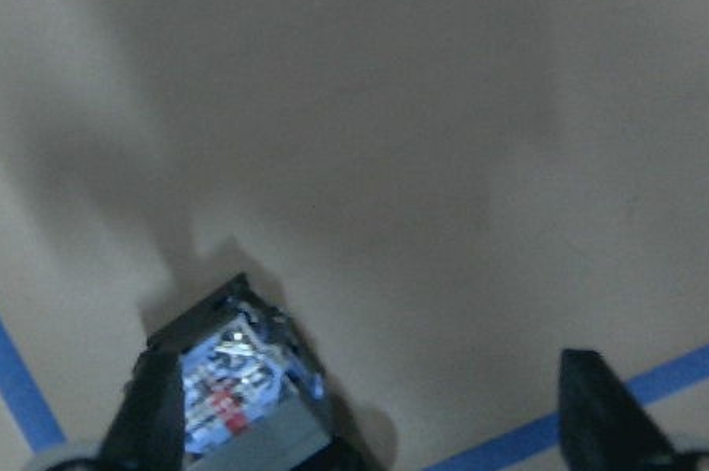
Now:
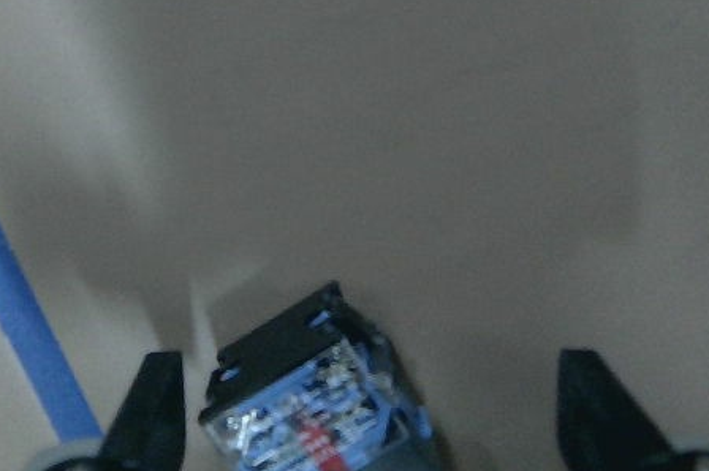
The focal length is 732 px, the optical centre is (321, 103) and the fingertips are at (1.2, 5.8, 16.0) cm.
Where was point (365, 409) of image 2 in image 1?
[261, 373]
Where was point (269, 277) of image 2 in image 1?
[190, 272]
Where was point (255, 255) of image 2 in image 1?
[175, 254]
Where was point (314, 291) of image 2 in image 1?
[225, 282]
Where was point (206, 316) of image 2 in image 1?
[136, 309]
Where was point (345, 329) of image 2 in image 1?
[246, 310]
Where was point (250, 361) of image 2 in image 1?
[169, 342]
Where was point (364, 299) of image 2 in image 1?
[270, 287]
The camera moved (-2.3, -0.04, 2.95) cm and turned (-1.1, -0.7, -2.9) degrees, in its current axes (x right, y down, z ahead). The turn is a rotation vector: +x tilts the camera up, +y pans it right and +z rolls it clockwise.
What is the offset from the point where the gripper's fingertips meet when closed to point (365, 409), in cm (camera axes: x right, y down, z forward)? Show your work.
Match in image 1: (261, 373)
Lens distortion: small
Corrected for the turn = (261, 373) rotated by (1.1, 0.7, 2.9) degrees = (257, 354)
Parallax in x = 257 - 365 = -108 px
Pixels from centre = 257 - 321 = -64 px
Depth = (focal length * move right - pixels from centre * move ahead) / parallax = (732 * (-2.3) - (-64) * 2.95) / (-108) = (-1683.6 - (-188.8)) / (-108) = -1494.8 / (-108) = 13.8 cm
Right of the camera = (x - centre x) * depth / focal length = (365 - 321) * 13.8 / 732 = 0.8 cm
Down from the camera = (y - centre y) * depth / focal length = (409 - 103) * 13.8 / 732 = 5.8 cm
From the fingertips = (right, down, depth) - fingertips = (0.8, 5.8, 13.8) - (1.2, 5.8, 16.0) = (-0.4, 0.0, -2.2) cm
Between the fingers? yes
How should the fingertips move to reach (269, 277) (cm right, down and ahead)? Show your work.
Match in image 1: (190, 272)
Lens distortion: small
Corrected for the turn = (190, 272) rotated by (1.1, 0.7, 2.9) degrees = (192, 250)
Parallax in x = 192 - 269 = -77 px
Pixels from centre = 192 - 321 = -129 px
Depth = (focal length * move right - pixels from centre * move ahead) / parallax = (732 * (-2.3) - (-129) * 2.95) / (-77) = (-1683.6 - (-380.55)) / (-77) = -1303.05 / (-77) = 16.9 cm
Right of the camera = (x - centre x) * depth / focal length = (269 - 321) * 16.9 / 732 = -1.2 cm
Down from the camera = (y - centre y) * depth / focal length = (277 - 103) * 16.9 / 732 = 4.0 cm
From the fingertips = (right, down, depth) - fingertips = (-1.2, 4.0, 16.9) - (1.2, 5.8, 16.0) = (-2.4, -1.8, 0.9) cm
Between the fingers? maybe
